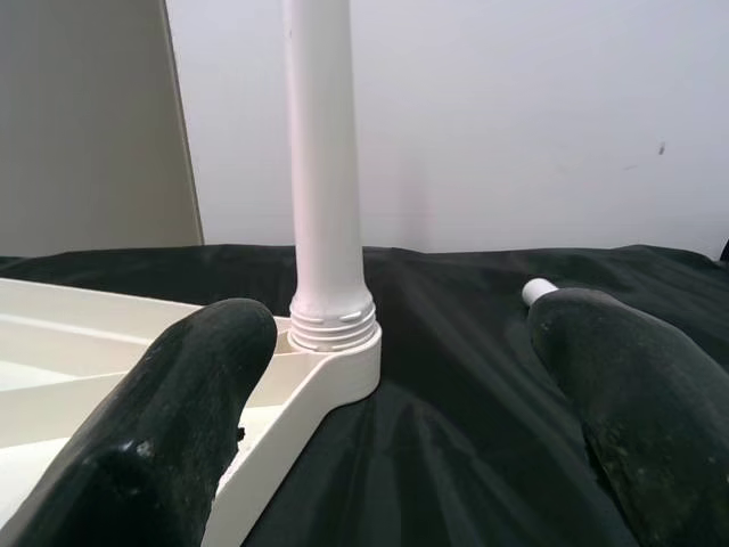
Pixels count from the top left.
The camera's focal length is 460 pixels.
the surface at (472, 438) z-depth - 0.21 m
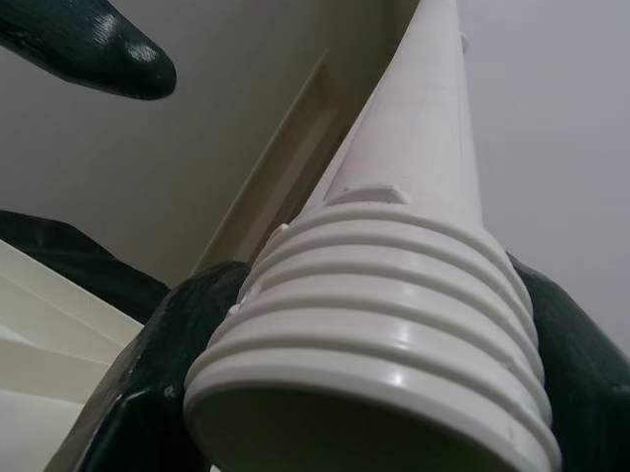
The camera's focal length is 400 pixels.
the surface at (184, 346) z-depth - 0.06 m
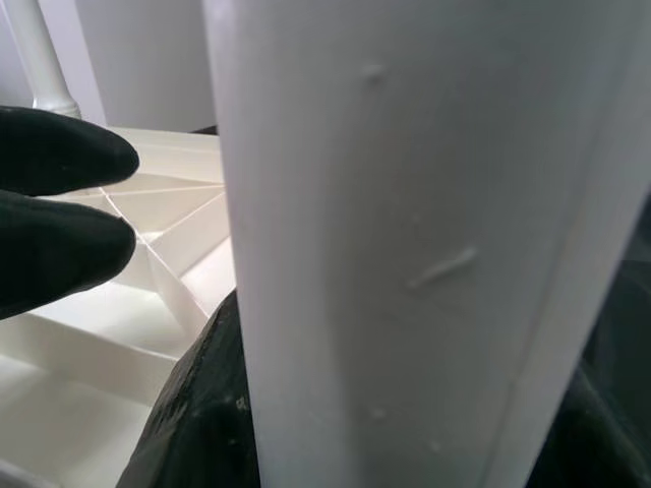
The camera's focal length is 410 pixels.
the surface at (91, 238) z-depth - 0.09 m
